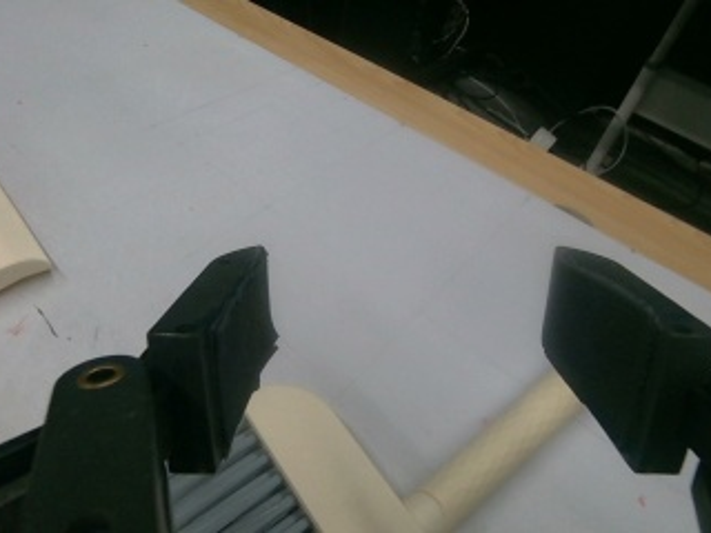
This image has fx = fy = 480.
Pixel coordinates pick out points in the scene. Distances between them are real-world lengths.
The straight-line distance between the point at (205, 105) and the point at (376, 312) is 9in.
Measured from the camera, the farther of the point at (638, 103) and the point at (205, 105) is the point at (638, 103).
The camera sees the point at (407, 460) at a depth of 8in.
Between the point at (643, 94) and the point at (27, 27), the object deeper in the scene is the point at (643, 94).
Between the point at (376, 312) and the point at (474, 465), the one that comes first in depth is the point at (474, 465).
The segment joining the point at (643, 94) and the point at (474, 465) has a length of 60in.
